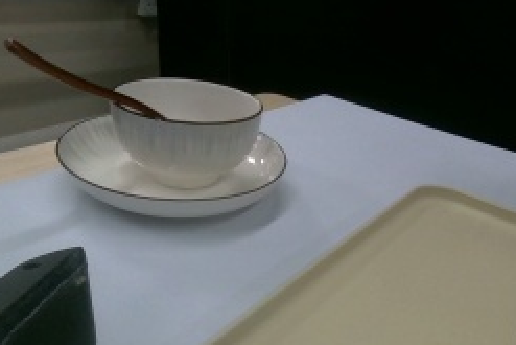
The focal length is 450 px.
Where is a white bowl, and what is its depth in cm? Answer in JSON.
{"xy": [191, 145], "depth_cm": 30.7}
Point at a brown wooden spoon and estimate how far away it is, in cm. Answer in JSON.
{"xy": [19, 51], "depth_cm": 25.8}
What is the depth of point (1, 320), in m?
0.06
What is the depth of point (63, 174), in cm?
37.3
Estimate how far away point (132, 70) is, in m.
1.87
